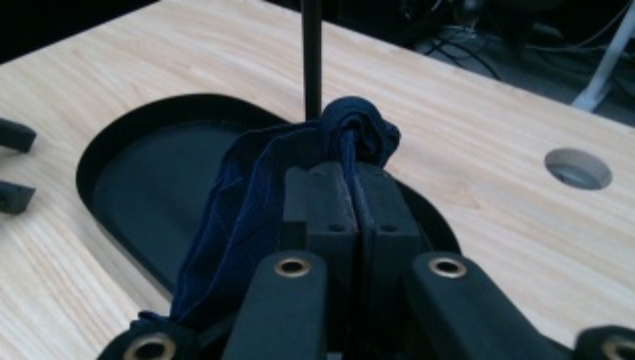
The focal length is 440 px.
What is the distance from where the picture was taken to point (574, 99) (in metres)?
1.491

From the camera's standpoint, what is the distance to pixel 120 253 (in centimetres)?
28.6

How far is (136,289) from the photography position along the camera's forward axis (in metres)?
0.273

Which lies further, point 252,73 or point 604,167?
point 252,73

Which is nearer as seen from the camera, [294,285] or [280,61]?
[294,285]

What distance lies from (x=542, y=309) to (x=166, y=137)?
0.313 meters

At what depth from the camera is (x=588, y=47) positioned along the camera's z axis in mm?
1636

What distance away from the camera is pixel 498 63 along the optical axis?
1656mm

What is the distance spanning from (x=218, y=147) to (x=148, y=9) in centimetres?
32.4

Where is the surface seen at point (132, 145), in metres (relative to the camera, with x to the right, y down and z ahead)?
(-0.160, -0.030, 0.371)

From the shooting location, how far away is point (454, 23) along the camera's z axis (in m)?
1.833

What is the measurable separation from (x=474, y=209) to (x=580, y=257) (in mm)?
73

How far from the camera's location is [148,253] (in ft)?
0.954

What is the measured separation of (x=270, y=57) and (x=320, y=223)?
0.430 metres

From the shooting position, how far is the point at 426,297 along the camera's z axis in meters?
0.066

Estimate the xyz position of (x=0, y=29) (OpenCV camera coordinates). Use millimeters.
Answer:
(-683, -325, 917)

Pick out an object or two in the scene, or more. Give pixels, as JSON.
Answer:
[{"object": "dark blue cloth", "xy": [254, 215]}]

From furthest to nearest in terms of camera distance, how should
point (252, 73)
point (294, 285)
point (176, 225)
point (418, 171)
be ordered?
1. point (252, 73)
2. point (418, 171)
3. point (176, 225)
4. point (294, 285)
